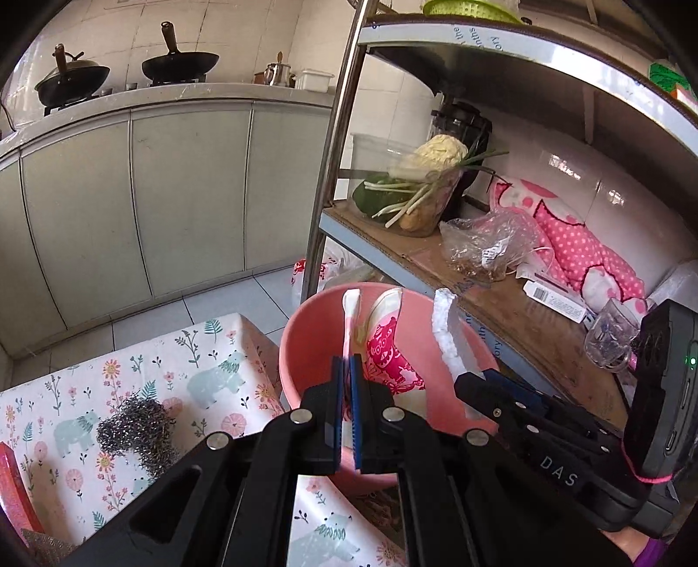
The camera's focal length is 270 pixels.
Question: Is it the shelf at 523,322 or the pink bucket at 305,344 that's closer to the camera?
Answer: the pink bucket

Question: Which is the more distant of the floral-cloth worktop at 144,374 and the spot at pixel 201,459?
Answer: the floral-cloth worktop at 144,374

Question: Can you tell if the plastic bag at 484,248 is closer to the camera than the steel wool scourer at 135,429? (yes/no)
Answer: no

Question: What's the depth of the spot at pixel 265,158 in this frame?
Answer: around 81.6 centimetres

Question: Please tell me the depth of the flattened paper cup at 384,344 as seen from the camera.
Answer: around 13.7 centimetres

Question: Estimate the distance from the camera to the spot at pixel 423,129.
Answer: around 69.3 centimetres

